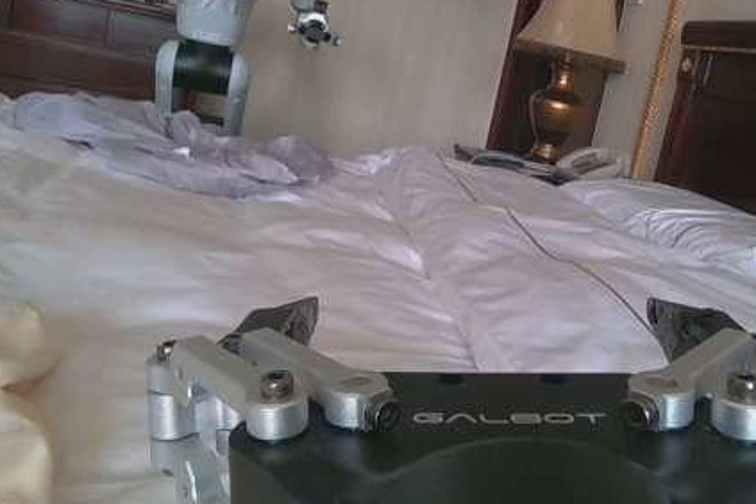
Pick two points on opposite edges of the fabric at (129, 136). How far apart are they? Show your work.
Actual size ≈ 62.8 cm
Edges: (11, 109), (317, 181)
Apparent size = sqrt((317 - 11)^2 + (181 - 109)^2) = 314 px
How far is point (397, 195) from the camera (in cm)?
138.8
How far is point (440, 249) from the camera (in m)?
1.002
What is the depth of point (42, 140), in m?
1.243
